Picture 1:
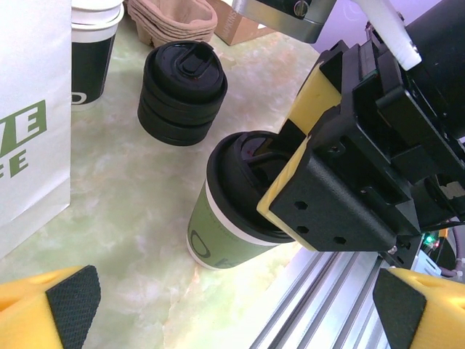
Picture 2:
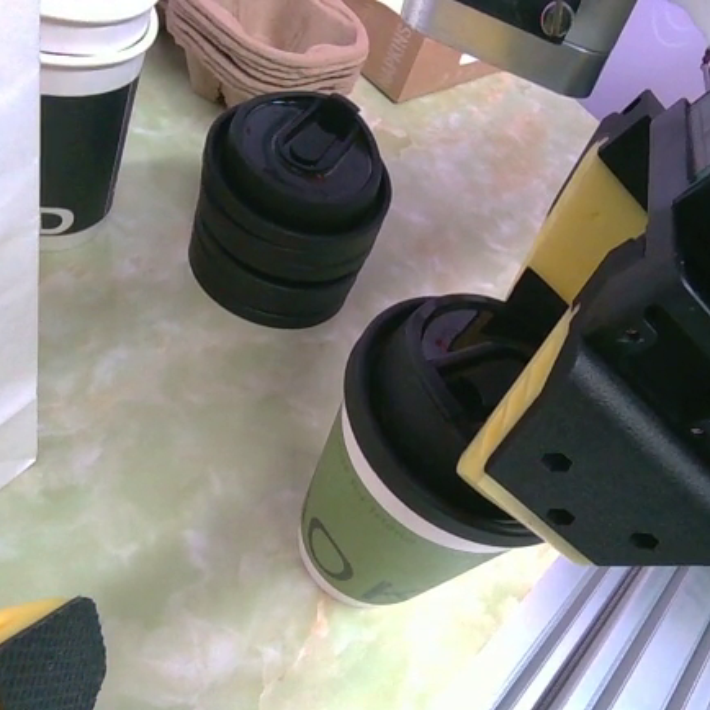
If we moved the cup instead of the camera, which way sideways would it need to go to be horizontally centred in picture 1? right
